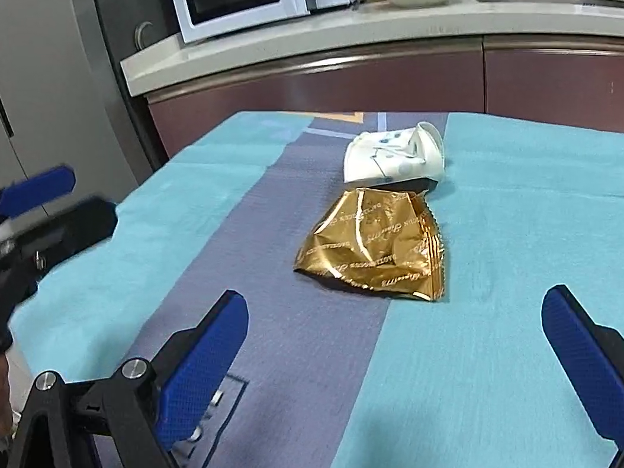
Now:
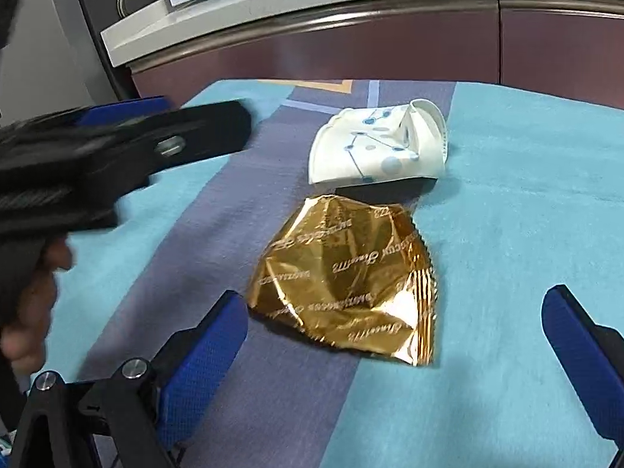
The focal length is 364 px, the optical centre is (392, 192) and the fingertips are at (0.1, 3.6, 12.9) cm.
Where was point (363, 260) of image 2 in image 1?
[390, 230]
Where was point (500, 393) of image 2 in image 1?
[494, 319]
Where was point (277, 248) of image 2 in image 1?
[323, 226]
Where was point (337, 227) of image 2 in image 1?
[369, 209]
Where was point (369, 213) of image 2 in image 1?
[393, 197]
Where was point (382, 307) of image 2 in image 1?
[404, 263]
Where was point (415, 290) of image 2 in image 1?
[428, 250]
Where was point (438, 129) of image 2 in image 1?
[437, 145]
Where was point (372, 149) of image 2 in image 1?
[391, 157]
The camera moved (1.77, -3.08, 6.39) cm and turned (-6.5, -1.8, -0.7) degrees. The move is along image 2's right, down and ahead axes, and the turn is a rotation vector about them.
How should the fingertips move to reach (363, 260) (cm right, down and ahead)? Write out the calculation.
In image 1: (390, 230)
Lens distortion: small
With the camera's turn undone = (390, 230) rotated by (6.5, 1.8, 0.7) degrees = (401, 189)
Shift in y = 189 - 260 = -71 px
Pixels from centre = 189 - 192 = -3 px
Depth = (focal length * move down - pixels from centre * move ahead) / shift = (364 * (-3.08) - (-3) * 6.39) / (-71) = (-1121.12 - (-19.17)) / (-71) = -1101.95 / (-71) = 15.5 cm
Right of the camera = (x - centre x) * depth / focal length = (363 - 392) * 15.5 / 364 = -1.2 cm
Down from the camera = (y - centre y) * depth / focal length = (260 - 192) * 15.5 / 364 = 2.9 cm
Offset = (right, down, depth) - fingertips = (-1.2, 2.9, 15.5) - (0.1, 3.6, 12.9) = (-1.3, -0.7, 2.6) cm
Would closing now pinch that exact spot? no
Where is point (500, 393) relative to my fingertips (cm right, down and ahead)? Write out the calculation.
In image 1: (494, 319)
Lens distortion: too large to triangulate
Estimated depth ~ 12.0 cm
Right of the camera ~ 4.2 cm
Down from the camera ~ 7.7 cm
Offset = (right, down, depth) - fingertips = (4.2, 7.7, 12.0) - (0.1, 3.6, 12.9) = (4.1, 4.1, -0.9) cm
Would closing now pinch that exact spot? no
